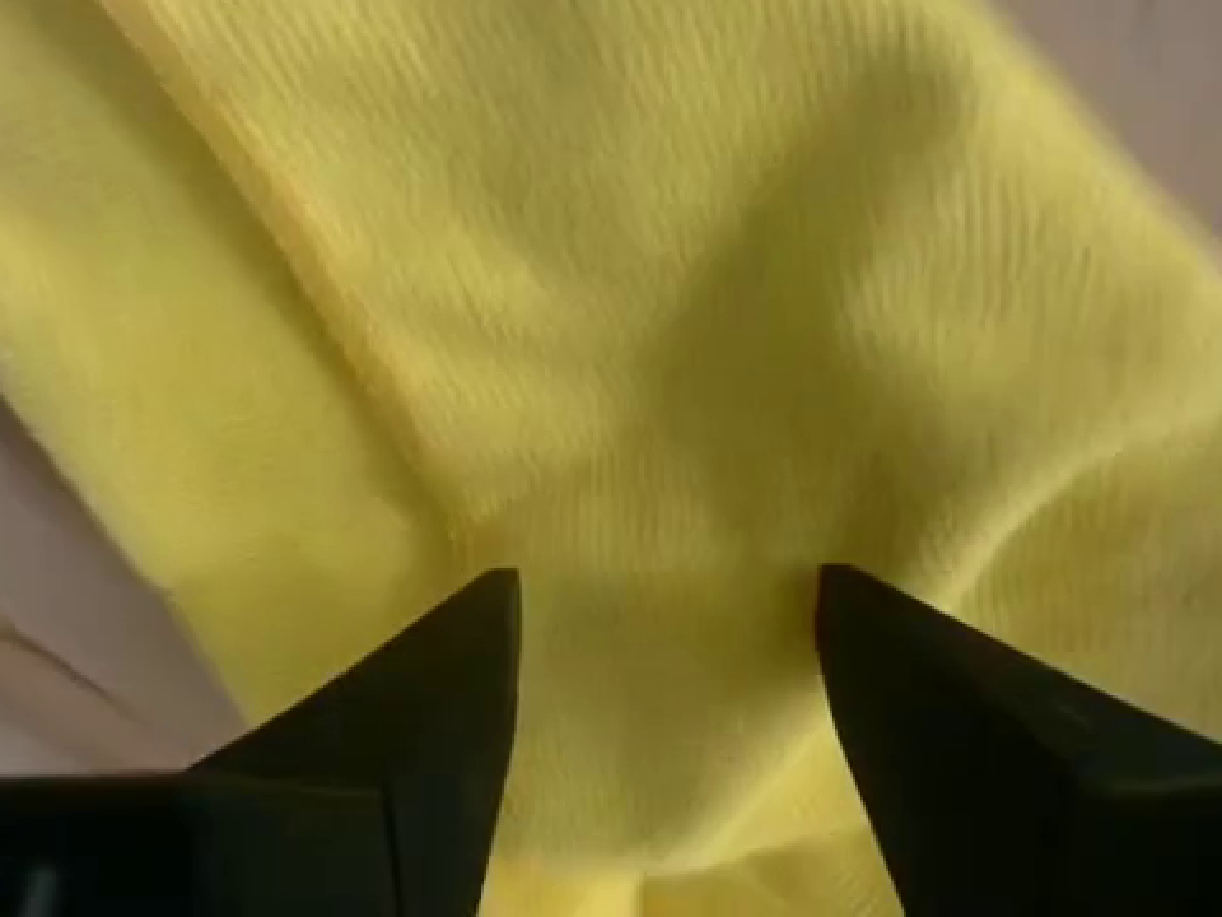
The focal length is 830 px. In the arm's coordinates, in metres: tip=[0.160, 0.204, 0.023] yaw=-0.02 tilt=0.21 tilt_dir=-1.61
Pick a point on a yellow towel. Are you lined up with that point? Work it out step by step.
Yellow towel: at (663, 301)
Going straight down, the gripper lands at: (671, 515)
Gap right in the image ≈ -0.002 m
Gap up in the image ≈ 0.031 m
Image right, in the arm's axes = (cos(yaw), sin(yaw)) = (cos(-0.02), sin(-0.02)) = (1.000, -0.020)
Image up, in the arm's axes = (-sin(yaw), cos(yaw)) = (0.020, 1.000)
Move = gap right × image right + gap up × image up = -0.002 × (1.000, -0.020) + 0.031 × (0.020, 1.000) = (-0.001, 0.031) m
Goal = tip + move = (0.160, 0.204) + (-0.001, 0.031) = (0.159, 0.235) m
Length of the move = √((-0.001)² + 0.031²) = 0.031 m
Lined up (within 0.02 m)? 0.031 ≥ 0.02, so no
